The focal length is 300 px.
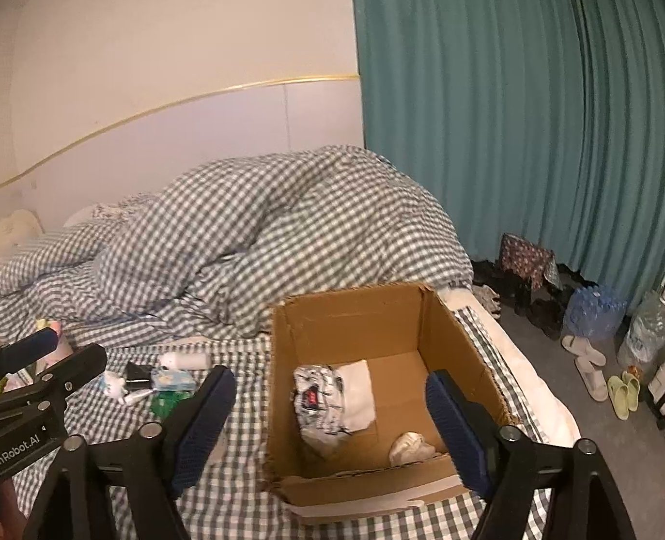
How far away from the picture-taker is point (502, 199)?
157.3 cm

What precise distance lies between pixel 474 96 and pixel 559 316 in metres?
1.26

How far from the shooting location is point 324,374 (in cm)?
39.2

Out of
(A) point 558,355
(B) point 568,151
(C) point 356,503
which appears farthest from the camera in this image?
(B) point 568,151

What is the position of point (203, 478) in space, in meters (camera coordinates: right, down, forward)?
(-0.181, 0.287, 0.313)

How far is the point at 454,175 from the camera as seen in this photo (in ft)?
4.82

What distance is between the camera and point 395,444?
329 mm

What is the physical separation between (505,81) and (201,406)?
184.8 centimetres

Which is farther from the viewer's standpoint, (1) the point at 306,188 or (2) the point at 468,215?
(2) the point at 468,215

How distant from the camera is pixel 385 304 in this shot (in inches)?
17.19

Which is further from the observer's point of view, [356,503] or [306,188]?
[306,188]

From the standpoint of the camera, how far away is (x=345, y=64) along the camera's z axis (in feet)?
3.60

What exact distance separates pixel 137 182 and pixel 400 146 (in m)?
1.31

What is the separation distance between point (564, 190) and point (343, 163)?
1.79m

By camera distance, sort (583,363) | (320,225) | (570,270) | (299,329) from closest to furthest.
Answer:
(299,329) → (320,225) → (583,363) → (570,270)

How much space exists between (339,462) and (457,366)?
195mm

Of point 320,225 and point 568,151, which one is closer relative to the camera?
point 320,225

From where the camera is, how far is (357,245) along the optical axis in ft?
1.84

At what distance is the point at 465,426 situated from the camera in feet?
0.27

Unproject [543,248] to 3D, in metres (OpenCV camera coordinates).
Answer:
(1.373, -0.167, 1.596)

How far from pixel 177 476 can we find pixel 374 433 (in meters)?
0.36

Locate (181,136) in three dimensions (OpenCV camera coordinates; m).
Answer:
(-0.688, -0.626, 1.153)

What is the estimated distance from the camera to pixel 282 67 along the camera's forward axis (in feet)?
3.53
